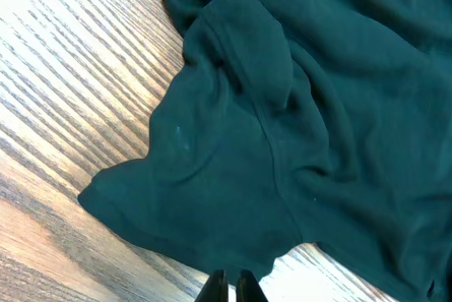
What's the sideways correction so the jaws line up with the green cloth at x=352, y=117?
About 10.1 centimeters to the right, I think.
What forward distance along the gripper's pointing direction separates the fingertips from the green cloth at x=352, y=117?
That'd be 20.2 centimeters.
